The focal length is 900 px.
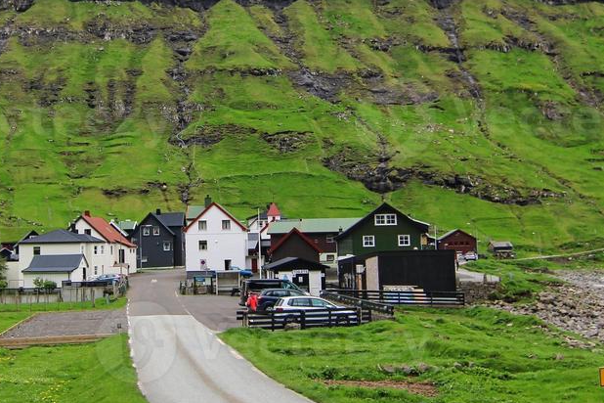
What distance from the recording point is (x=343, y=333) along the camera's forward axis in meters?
49.1

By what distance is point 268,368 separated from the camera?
3603cm

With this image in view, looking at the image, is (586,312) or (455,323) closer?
(455,323)

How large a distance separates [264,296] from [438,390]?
3077 cm

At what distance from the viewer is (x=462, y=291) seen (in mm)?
77808

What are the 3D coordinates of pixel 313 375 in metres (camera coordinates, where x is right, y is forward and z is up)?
(0.33, 34.36, -6.50)

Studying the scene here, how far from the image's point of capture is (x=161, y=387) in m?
31.7

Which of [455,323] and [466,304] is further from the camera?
[466,304]

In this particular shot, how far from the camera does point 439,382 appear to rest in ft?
106

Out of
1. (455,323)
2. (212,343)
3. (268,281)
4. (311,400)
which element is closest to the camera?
(311,400)

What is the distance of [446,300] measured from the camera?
67835mm

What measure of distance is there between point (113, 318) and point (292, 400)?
3911 centimetres

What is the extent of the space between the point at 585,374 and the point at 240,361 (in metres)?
13.8

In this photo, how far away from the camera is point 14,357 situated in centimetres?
4674

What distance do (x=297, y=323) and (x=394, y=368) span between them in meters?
18.6

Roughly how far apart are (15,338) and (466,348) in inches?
1146

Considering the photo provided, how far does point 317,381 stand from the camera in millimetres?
32797

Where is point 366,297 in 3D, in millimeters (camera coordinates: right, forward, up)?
(4638, 68075, -7127)

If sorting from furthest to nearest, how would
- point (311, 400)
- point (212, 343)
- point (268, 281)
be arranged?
1. point (268, 281)
2. point (212, 343)
3. point (311, 400)

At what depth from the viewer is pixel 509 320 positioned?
6124 centimetres

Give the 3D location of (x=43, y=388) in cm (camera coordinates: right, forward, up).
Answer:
(-1073, 3676, -778)

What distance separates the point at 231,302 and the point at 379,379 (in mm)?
43587
